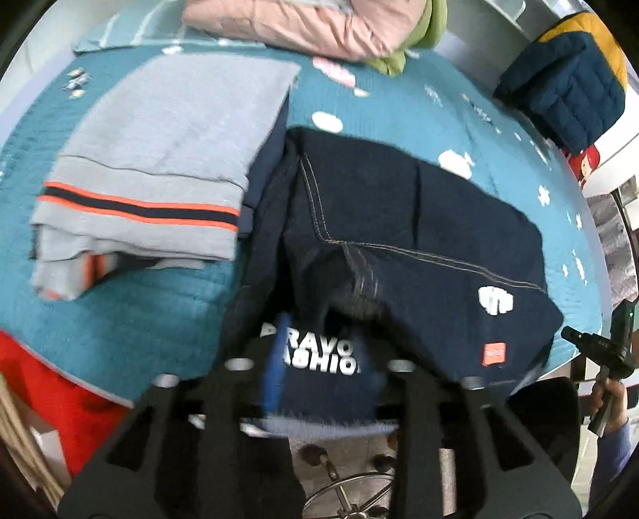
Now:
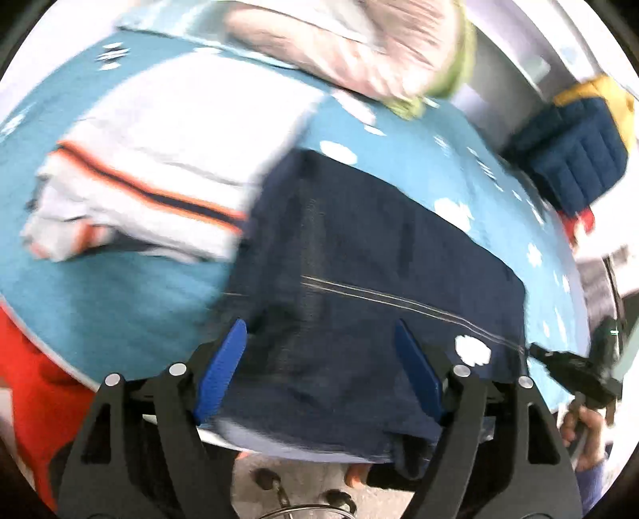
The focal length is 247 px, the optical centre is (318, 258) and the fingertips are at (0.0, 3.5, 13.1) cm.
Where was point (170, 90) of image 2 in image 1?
[144, 103]
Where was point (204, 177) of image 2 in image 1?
[195, 181]
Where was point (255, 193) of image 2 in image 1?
[250, 184]
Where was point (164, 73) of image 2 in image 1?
[133, 85]
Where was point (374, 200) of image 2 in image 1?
[376, 164]
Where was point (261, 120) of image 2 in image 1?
[238, 107]
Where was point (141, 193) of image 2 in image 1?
[136, 212]
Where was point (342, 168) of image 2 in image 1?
[337, 138]
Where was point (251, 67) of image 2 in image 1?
[220, 56]
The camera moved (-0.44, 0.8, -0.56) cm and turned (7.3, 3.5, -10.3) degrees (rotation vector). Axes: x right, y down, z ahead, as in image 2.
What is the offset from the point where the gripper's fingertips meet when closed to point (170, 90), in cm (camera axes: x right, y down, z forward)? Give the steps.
Same point in image 1: (144, 103)
Lens distortion: too large to triangulate
Depth by eye ≈ 14.9 cm
Right of the camera ≈ -13.0 cm
Down from the camera ≈ -14.7 cm
From the fingertips = (right, down, depth) - fingertips = (-13.0, -14.7, 14.9) - (0.0, 3.5, 13.1) = (-13.0, -18.2, 1.8) cm
Between the fingers? no
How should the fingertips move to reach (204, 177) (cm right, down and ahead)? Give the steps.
Same point in image 1: (195, 181)
Lens distortion: too large to triangulate
Depth by eye ≈ 16.6 cm
Right of the camera ≈ -8.6 cm
Down from the camera ≈ -6.1 cm
From the fingertips = (right, down, depth) - fingertips = (-8.6, -6.1, 16.6) - (0.0, 3.5, 13.1) = (-8.6, -9.6, 3.5) cm
Between the fingers? no
